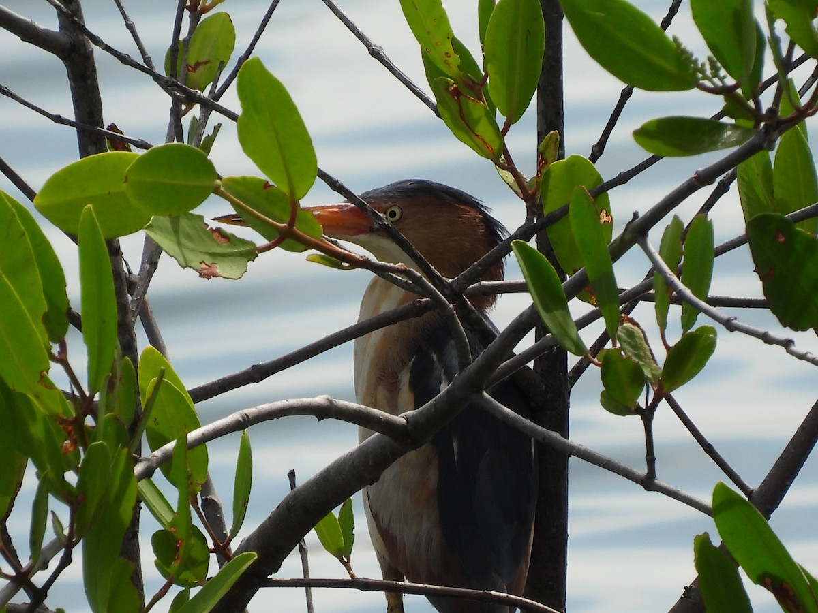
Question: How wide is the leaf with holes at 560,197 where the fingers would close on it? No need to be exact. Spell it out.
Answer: Two centimetres.

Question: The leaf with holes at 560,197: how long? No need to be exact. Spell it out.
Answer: Five centimetres.

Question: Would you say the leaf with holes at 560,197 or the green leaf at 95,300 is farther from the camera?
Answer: The leaf with holes.

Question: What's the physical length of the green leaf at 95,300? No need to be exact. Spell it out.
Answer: Five centimetres.

